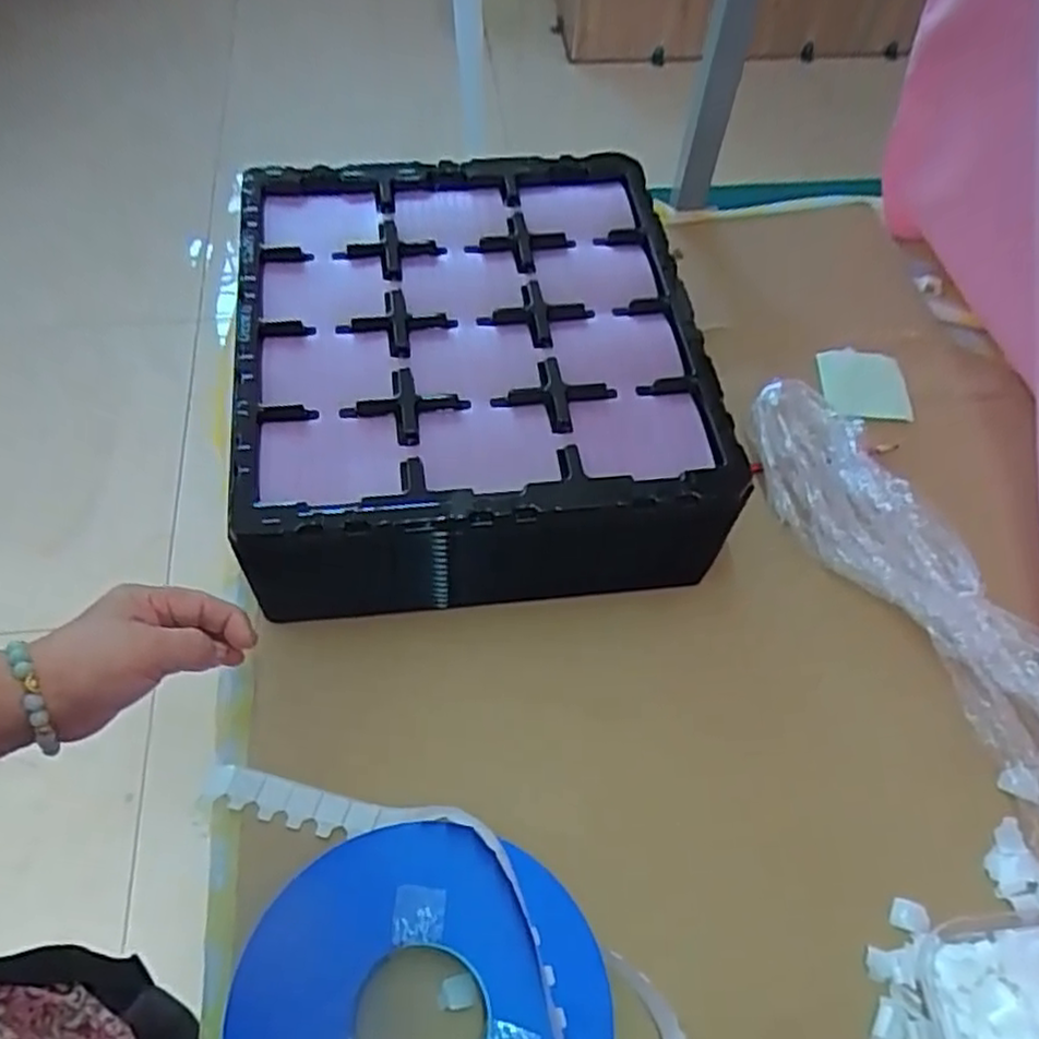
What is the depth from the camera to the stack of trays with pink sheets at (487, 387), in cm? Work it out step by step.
Edges: (227, 479), (751, 479)
Physical size parallel to the image plane ≈ 42.4 cm
Size in pixels = 751 - 227 = 524 px
Focal length ≈ 760 px
Depth = focal length * physical size / size in pixels = 760 * 42.4 / 524 = 61.5 cm
